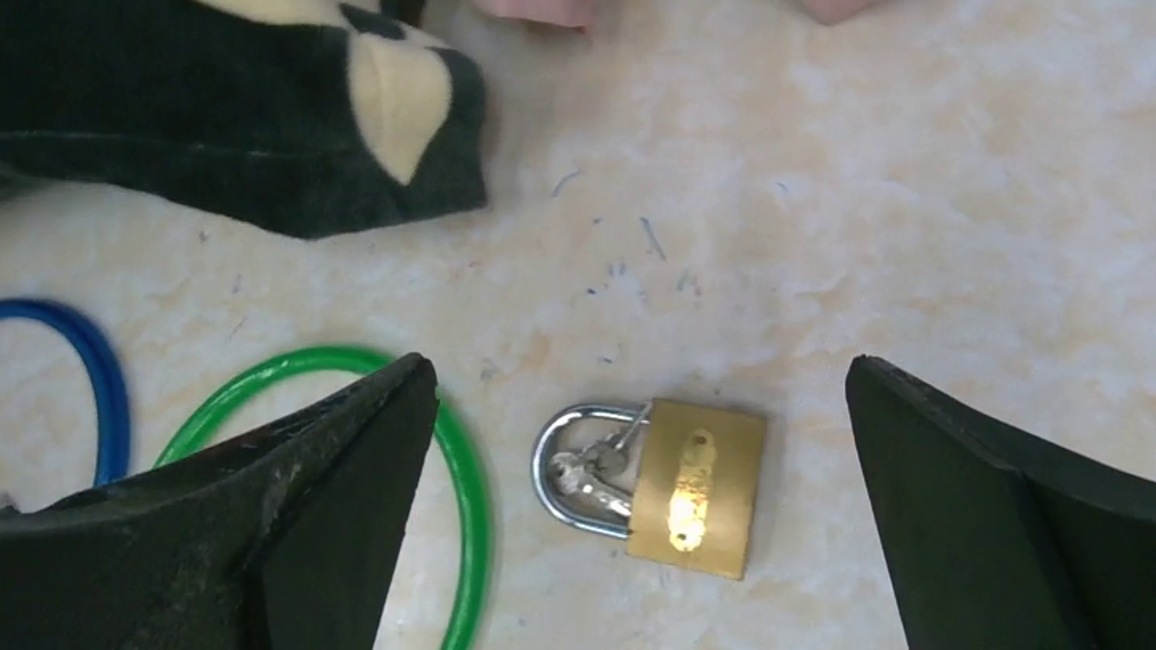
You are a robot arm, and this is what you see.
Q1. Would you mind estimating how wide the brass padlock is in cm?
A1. 6.4 centimeters

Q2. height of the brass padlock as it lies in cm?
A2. 1.8 centimeters

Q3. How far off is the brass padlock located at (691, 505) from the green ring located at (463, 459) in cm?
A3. 10.7 centimeters

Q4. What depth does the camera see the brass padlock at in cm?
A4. 28.3 centimeters

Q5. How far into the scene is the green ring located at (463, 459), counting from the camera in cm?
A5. 31.3 centimeters

